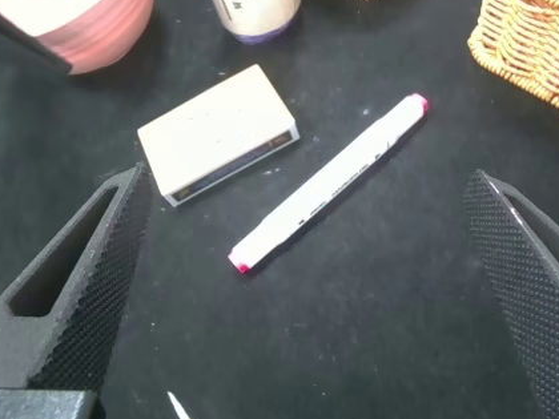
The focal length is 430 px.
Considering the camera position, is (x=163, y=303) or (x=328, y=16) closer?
(x=163, y=303)

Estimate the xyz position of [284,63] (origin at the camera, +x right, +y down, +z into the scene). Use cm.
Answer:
(0.3, -10.7, 31.5)

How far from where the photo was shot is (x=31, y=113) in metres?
0.361

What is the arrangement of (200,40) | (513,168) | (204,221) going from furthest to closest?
(200,40)
(204,221)
(513,168)

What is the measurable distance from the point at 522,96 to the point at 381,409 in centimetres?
19.6

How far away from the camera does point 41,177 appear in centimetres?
32.5

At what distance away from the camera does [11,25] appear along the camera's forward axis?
0.262 meters

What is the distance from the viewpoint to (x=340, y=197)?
0.845ft

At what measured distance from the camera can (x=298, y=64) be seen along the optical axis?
311 mm

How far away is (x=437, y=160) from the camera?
253 mm

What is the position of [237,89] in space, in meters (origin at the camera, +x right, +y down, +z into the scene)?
(-0.028, -0.081, 0.292)

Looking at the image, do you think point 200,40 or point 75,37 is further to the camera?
point 200,40

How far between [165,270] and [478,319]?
176 millimetres

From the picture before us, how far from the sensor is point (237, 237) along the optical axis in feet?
0.864

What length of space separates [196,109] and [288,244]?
0.115 metres

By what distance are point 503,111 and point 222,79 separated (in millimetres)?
192

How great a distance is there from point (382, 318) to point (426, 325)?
0.021 m

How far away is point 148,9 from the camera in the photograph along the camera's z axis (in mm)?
335

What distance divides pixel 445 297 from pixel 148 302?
16.8cm

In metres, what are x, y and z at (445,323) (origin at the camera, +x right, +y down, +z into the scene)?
(0.082, 0.057, 0.215)

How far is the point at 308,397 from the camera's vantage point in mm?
216

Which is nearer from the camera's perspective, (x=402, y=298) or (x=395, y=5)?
(x=402, y=298)

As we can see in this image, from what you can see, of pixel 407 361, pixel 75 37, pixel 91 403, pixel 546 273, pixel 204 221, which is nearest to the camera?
pixel 91 403
